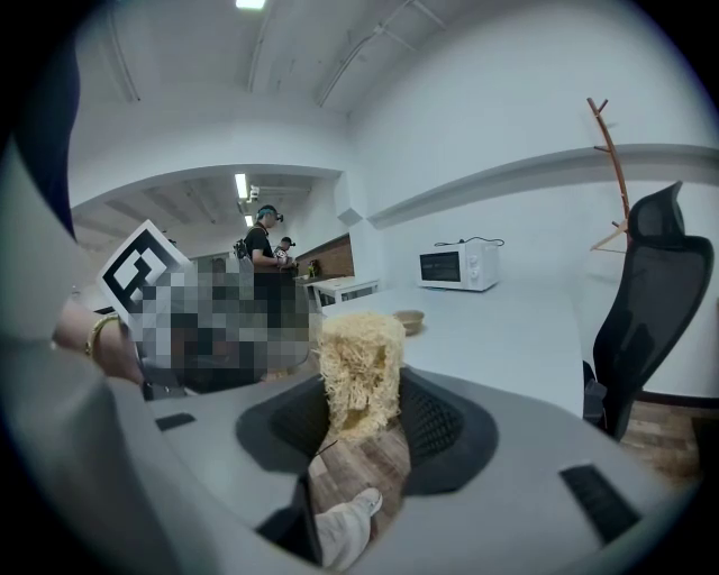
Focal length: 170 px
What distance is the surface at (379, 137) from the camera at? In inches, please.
Approximately 57.5 in

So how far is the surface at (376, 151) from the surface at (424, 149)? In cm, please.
Approximately 65.0 cm

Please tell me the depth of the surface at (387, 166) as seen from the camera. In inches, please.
Approximately 58.7 in

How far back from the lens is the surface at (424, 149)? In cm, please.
Approximately 111.6 cm

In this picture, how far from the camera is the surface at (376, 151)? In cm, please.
Approximately 154.2 cm

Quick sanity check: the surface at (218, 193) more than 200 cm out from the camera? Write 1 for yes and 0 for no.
1

